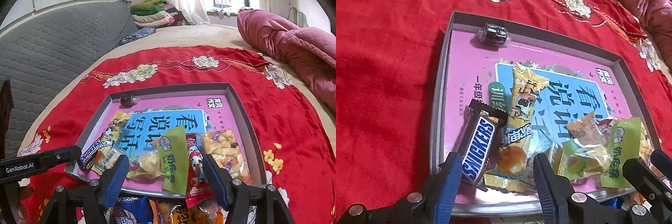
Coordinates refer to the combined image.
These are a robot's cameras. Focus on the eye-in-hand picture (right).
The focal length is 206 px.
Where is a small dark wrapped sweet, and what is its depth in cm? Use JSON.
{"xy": [492, 33], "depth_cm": 24.1}
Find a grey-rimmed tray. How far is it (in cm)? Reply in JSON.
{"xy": [440, 90], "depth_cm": 18.1}
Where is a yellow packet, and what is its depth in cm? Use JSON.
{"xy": [520, 117], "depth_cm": 17.3}
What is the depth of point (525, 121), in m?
0.174
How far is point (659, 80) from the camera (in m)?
0.444
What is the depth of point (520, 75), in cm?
19.4
